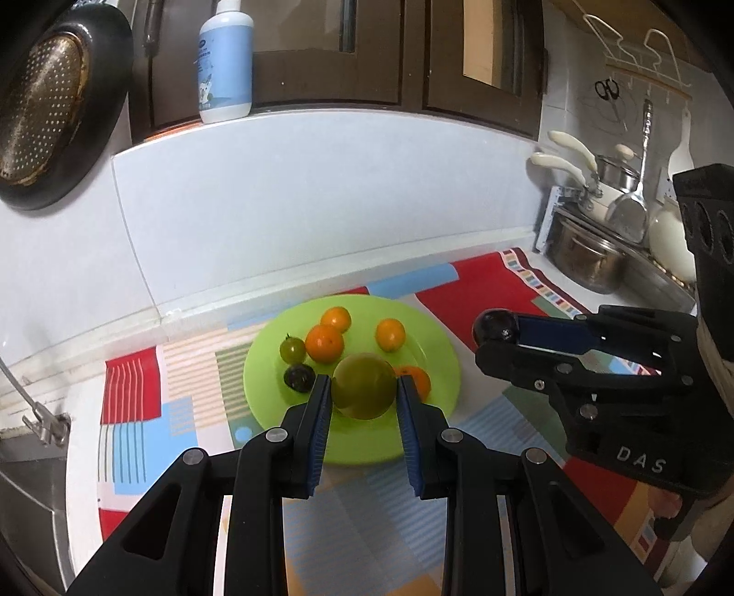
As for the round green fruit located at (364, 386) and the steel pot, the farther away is the steel pot.
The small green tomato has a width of 2.9 cm.
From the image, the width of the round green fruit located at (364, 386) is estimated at 2.6 cm.
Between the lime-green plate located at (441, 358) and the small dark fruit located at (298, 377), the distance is 14.6 cm.
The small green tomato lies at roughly 27.4 cm from the camera.
